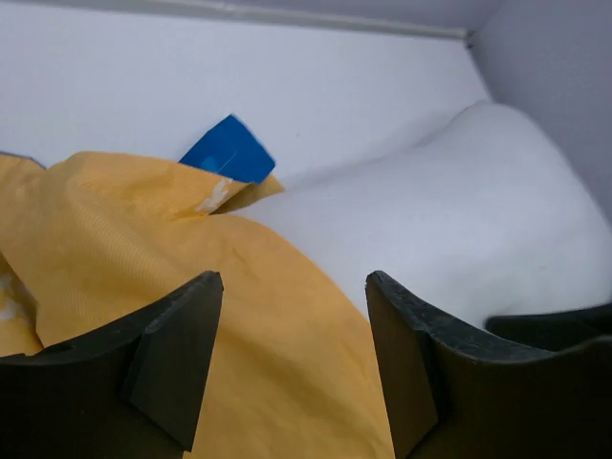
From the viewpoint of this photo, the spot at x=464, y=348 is 3 inches away.
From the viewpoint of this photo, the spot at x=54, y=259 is 9 inches away.
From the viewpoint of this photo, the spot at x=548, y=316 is 11 inches away.
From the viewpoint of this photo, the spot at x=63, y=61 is 16 inches away.
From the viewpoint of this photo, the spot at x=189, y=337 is 4 inches away.
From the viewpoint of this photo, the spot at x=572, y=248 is 15 inches away.
